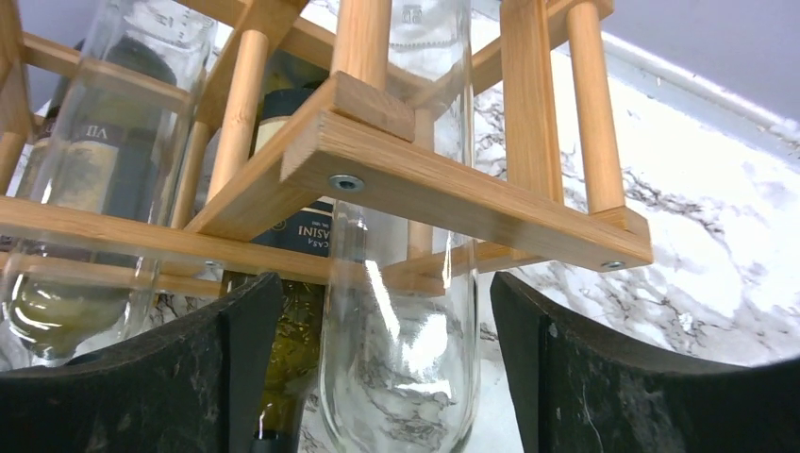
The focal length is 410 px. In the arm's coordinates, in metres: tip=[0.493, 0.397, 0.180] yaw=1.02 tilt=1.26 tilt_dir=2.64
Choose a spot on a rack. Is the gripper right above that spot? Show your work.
Rack: pixel (345, 136)
Spot straight below the gripper: (387, 281)
Gap right in the image ≈ 0.007 m (measured parallel to the ground, though from here the point appears left of the landing spot)
Gap up in the image ≈ 0.006 m
Image right, in the arm's axes = (cos(yaw), sin(yaw)) = (cos(1.02), sin(1.02)) = (0.523, 0.852)
Image up, in the arm's axes = (-sin(yaw), cos(yaw)) = (-0.852, 0.523)
Move = gap right × image right + gap up × image up = 0.007 × (0.523, 0.852) + 0.006 × (-0.852, 0.523) = (-0.001, 0.009) m
Goal = tip + move = (0.493, 0.397) + (-0.001, 0.009) = (0.492, 0.406) m
Distance to move = √((-0.001)² + 0.009²) = 0.009 m
Lined up (within 0.02 m)? 0.009 < 0.02, so yes
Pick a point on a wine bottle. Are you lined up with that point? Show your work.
Wine bottle: pixel (298, 235)
Spot straight below the gripper: (387, 281)
Gap right in the image ≈ -0.055 m
Gap up in the image ≈ 0.038 m
Image right, in the arm's axes = (cos(yaw), sin(yaw)) = (cos(1.02), sin(1.02)) = (0.523, 0.852)
Image up, in the arm's axes = (-sin(yaw), cos(yaw)) = (-0.852, 0.523)
Move = gap right × image right + gap up × image up = -0.055 × (0.523, 0.852) + 0.038 × (-0.852, 0.523) = (-0.061, -0.027) m
Goal = tip + move = (0.493, 0.397) + (-0.061, -0.027) = (0.432, 0.370) m
Distance to move = √((-0.061)² + (-0.027)²) = 0.067 m
Lined up (within 0.02 m)? 0.067 ≥ 0.02, so no
